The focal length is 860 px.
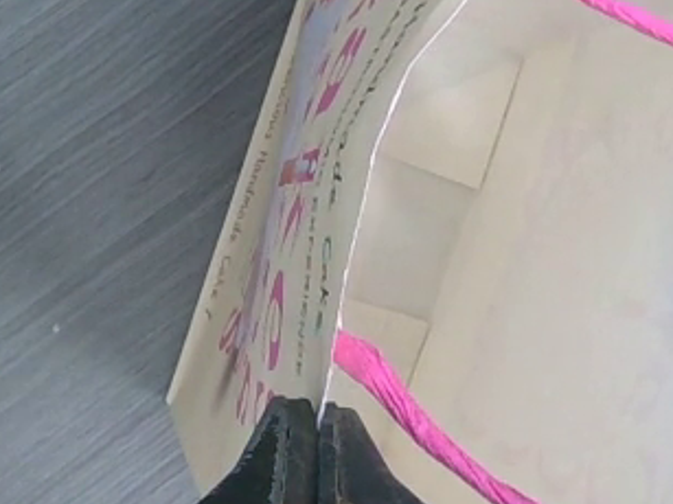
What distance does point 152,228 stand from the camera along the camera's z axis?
38.2 centimetres

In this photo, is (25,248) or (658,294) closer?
(658,294)

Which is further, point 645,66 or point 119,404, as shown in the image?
point 119,404

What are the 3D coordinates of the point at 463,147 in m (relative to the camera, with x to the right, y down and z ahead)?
(0.041, -0.034, 0.284)

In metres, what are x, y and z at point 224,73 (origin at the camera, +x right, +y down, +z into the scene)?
(-0.049, -0.078, 0.385)

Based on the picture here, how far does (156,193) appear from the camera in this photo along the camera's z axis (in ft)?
1.252

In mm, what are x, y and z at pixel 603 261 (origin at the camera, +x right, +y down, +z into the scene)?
(87, 3, 282)

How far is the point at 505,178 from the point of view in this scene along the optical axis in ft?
0.937

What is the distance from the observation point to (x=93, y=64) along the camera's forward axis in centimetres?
37.1

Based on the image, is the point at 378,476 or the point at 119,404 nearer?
the point at 378,476

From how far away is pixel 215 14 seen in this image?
1.253 feet

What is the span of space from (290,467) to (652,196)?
21.1 cm

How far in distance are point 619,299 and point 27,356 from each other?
0.811 ft

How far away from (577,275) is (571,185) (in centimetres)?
2.9

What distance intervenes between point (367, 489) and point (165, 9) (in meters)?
0.317

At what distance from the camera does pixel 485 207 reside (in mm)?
286

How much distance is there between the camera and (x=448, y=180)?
285 millimetres

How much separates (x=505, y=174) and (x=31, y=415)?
232 mm

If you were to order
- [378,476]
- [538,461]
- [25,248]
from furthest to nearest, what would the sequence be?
1. [25,248]
2. [538,461]
3. [378,476]

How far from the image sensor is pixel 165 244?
1.261 ft

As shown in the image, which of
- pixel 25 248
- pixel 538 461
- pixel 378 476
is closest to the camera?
pixel 378 476

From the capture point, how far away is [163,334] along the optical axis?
387 mm
